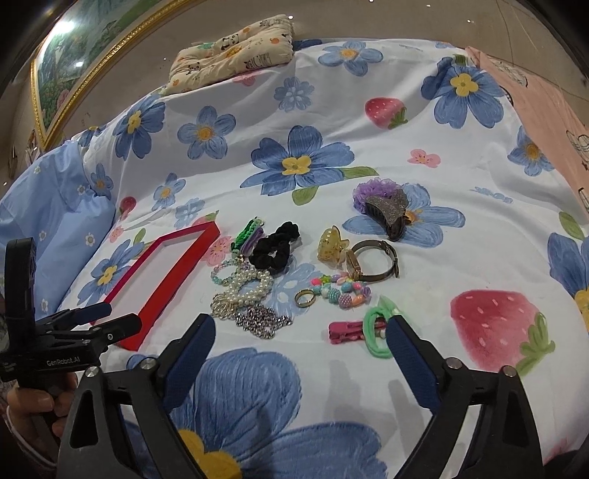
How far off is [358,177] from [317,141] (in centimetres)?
19.5

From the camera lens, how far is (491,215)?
25.3cm

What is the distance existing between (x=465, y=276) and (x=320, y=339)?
16.8 cm

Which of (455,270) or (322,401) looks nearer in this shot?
(322,401)

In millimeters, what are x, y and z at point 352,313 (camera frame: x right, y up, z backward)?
(52, -59, -211)

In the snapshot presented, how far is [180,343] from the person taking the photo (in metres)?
0.08

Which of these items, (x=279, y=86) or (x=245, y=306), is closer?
(x=245, y=306)

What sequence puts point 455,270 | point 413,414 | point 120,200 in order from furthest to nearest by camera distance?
point 120,200 > point 455,270 > point 413,414

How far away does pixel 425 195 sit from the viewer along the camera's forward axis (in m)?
0.33

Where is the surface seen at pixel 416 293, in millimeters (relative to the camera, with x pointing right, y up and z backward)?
(117, -41, -202)

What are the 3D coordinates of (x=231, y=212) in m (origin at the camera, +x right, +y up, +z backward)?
(-0.146, 0.088, -0.469)

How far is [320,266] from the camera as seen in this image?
0.28m

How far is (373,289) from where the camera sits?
226mm

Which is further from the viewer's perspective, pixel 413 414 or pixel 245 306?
pixel 245 306

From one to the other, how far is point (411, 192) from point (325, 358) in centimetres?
31.1

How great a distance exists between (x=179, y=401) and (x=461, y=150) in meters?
0.62

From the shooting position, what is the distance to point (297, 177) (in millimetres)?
501

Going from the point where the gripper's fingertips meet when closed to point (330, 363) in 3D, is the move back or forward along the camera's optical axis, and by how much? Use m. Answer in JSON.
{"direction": "forward", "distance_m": 0.039}

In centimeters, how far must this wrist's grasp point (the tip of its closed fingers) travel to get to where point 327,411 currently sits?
7.8

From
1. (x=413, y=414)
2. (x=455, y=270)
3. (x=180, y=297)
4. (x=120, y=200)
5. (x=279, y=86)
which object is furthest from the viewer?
(x=120, y=200)

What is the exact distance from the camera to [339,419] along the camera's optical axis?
0.12m

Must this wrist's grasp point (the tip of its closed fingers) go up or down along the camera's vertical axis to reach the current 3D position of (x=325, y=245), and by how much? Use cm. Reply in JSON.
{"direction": "up", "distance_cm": 4.6}

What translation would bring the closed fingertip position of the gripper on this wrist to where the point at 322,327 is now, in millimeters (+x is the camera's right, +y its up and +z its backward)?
(21, -35, -80)

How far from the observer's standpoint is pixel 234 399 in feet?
0.49

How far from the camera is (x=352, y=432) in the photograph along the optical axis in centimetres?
11.5

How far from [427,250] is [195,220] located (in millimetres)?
506

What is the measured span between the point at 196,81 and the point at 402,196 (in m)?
0.68
